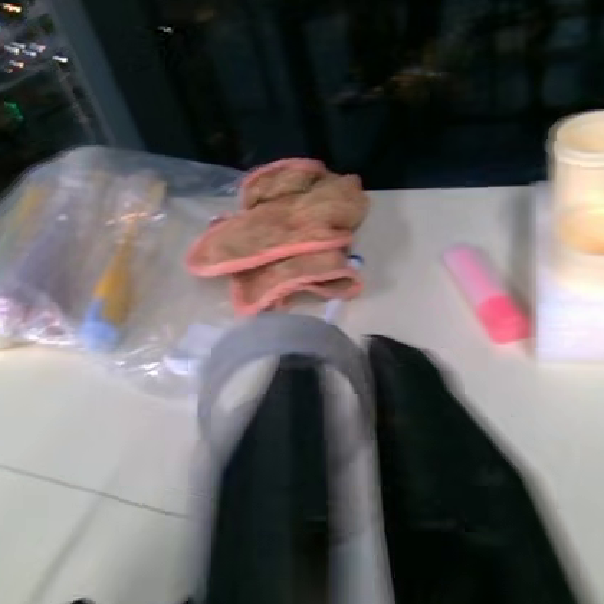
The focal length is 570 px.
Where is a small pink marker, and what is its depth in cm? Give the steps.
Pixel: (485, 292)
Edges: (470, 306), (500, 286)
Span in pixels = √((500 - 470)² + (306 - 286)²) = 36 px
Actual span ≈ 2.6 cm
Distance from the camera = focal length · actual span / span in pixels = 570 · 2.6 / 36 = 41.2 cm
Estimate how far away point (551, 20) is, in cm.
82.1
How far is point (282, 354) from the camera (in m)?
0.090
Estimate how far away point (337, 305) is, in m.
0.463
